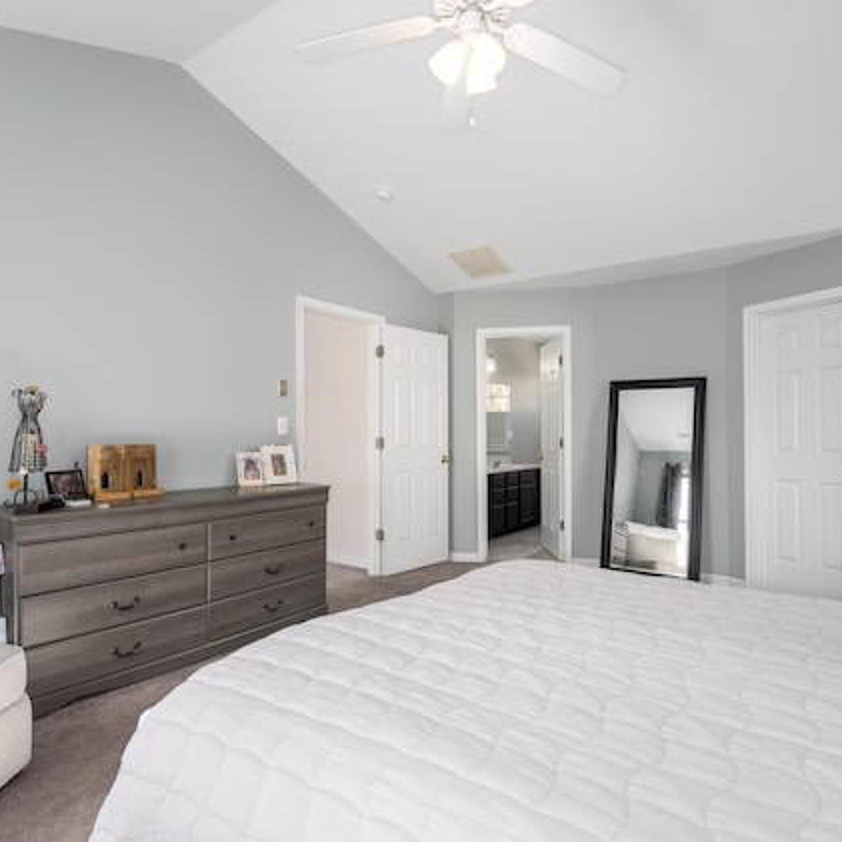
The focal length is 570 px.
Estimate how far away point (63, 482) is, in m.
2.686
